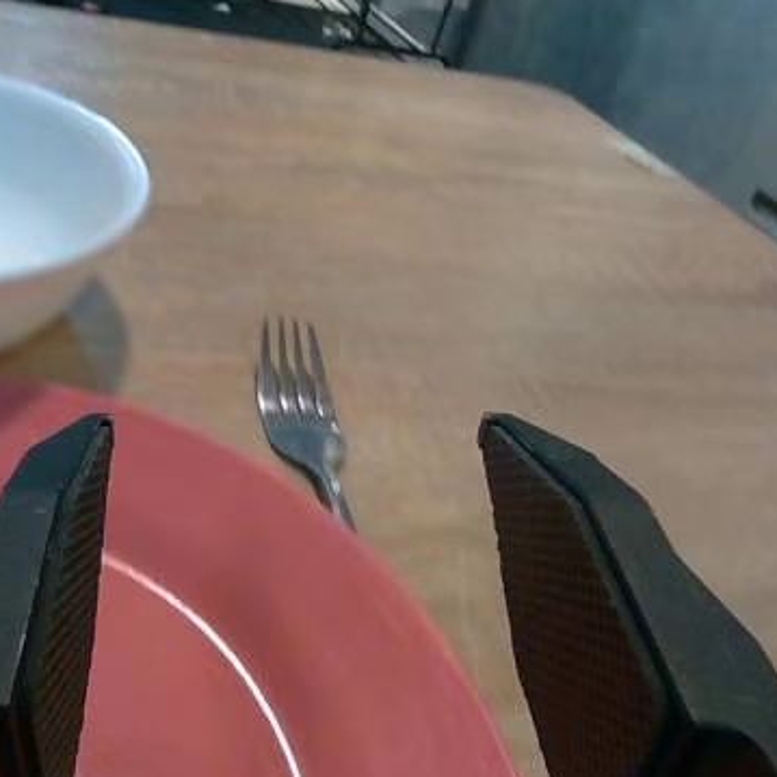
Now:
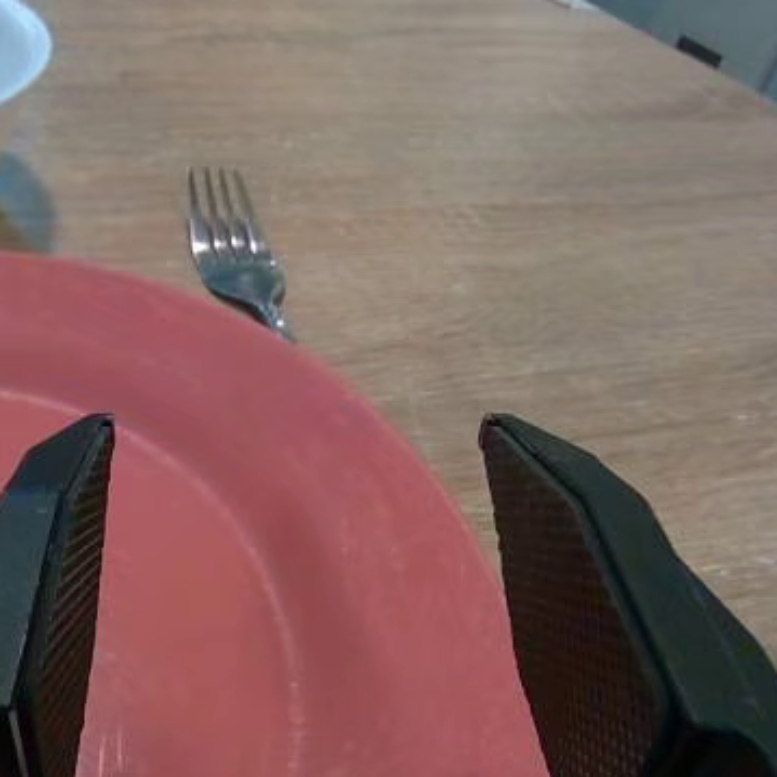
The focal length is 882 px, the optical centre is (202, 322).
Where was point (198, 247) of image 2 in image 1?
[265, 400]
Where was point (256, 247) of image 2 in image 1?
[322, 407]
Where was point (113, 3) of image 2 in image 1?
[205, 120]
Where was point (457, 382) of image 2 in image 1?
hidden
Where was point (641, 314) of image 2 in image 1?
[706, 527]
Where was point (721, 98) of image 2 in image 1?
out of view
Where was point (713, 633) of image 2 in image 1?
on the gripper
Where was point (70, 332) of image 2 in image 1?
[134, 486]
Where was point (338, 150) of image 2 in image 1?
[411, 304]
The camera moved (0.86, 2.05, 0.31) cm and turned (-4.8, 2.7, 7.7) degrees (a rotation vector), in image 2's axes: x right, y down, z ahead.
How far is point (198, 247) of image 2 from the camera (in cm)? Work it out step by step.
Match in image 1: (265, 400)
Lens distortion: small
Corrected for the turn = (265, 400) rotated by (4.8, -2.7, -7.7) degrees = (228, 320)
Parallax in y = 320 - 247 = 73 px
Pixels from centre = 320 - 322 = -2 px
Depth = (focal length × move down - pixels from centre × move ahead) / parallax = (882 × 2.05 - (-2) × 0.31) / 73 = (1808.1 - (-0.62)) / 73 = 1808.72 / 73 = 24.8 cm
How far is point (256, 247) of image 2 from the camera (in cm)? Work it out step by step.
Match in image 1: (322, 407)
Lens distortion: small
Corrected for the turn = (322, 407) rotated by (4.8, -2.7, -7.7) degrees = (285, 319)
Parallax in y = 319 - 247 = 72 px
Pixels from centre = 319 - 322 = -3 px
Depth = (focal length × move down - pixels from centre × move ahead) / parallax = (882 × 2.05 - (-3) × 0.31) / 72 = (1808.1 - (-0.93)) / 72 = 1809.03 / 72 = 25.1 cm
